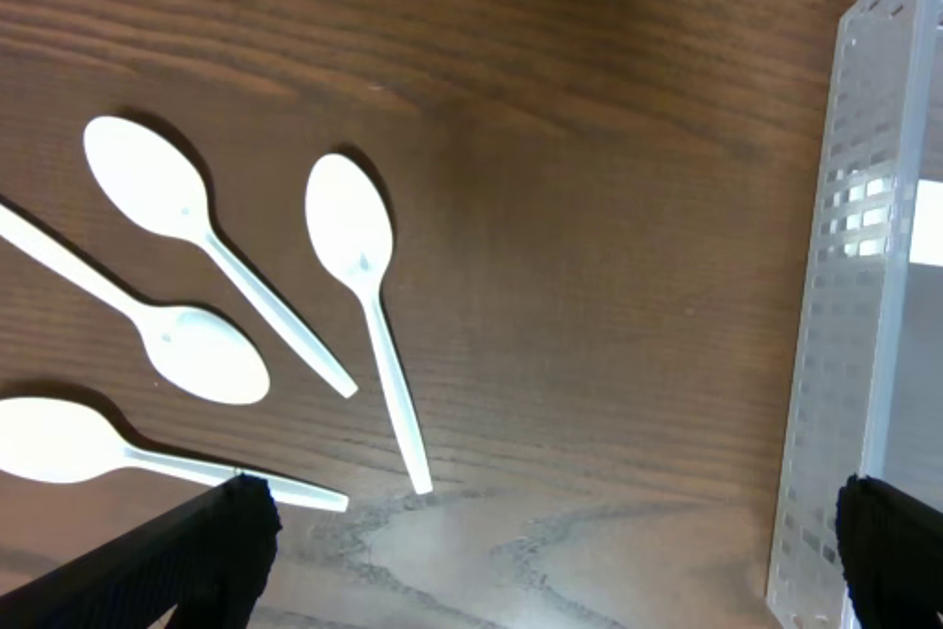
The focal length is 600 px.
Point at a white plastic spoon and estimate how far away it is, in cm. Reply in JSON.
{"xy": [148, 178], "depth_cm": 28.0}
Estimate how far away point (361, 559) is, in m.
0.294
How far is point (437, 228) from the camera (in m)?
0.299
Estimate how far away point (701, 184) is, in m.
0.313
